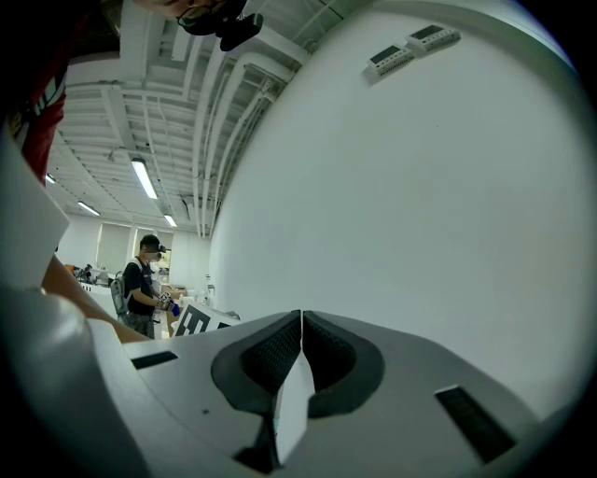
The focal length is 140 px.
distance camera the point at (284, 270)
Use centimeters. 33
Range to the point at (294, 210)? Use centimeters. 34
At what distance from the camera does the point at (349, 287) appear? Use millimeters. 188
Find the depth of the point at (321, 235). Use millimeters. 249
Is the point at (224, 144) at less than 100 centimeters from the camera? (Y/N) N.
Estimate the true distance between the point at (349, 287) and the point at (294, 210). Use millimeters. 220
